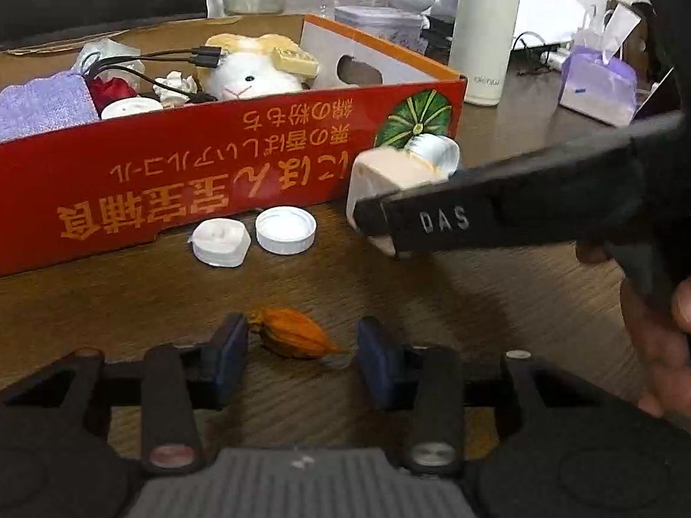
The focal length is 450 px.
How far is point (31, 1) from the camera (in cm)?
36.9
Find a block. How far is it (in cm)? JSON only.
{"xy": [383, 181], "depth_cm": 20.5}
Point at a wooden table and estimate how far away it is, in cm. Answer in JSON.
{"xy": [10, 342], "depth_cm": 15.3}
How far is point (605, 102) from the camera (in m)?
0.427
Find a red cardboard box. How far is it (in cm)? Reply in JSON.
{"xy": [70, 199], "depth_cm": 17.8}
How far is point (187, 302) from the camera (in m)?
0.184
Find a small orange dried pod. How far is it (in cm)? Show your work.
Location: (294, 333)
Edge pixels: (285, 358), (303, 313)
Size in the image = sqrt((303 - 285)^2 + (358 - 313)^2) = 48 px
Physical size ≈ 1.8 cm
Depth = focal length * physical size / size in the image = 450 * 1.8 / 48 = 16.9 cm
